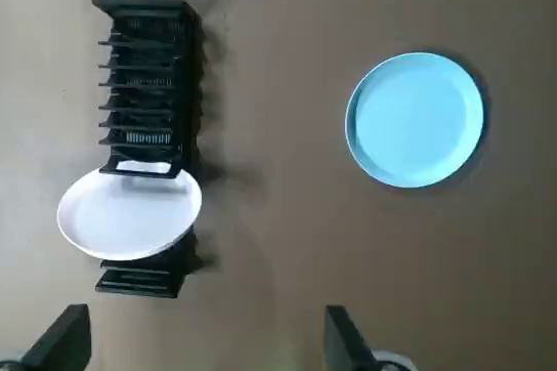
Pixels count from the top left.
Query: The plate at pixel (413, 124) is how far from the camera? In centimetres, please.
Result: 55.7 centimetres.
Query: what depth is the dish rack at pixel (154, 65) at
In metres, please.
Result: 0.538 metres.
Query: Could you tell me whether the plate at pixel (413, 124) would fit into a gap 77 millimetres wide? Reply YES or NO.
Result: NO.
